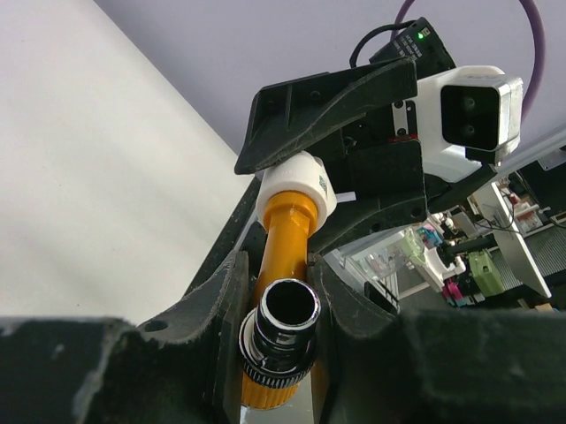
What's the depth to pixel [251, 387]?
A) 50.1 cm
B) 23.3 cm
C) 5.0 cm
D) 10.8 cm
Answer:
D) 10.8 cm
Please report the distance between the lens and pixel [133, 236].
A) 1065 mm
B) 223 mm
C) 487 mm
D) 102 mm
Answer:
C) 487 mm
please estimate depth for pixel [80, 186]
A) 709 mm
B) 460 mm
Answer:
B) 460 mm
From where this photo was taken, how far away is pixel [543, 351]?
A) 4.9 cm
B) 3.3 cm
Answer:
B) 3.3 cm
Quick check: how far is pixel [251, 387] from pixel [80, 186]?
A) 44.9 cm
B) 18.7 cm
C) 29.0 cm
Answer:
A) 44.9 cm
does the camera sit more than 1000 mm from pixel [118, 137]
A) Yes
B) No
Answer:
B) No
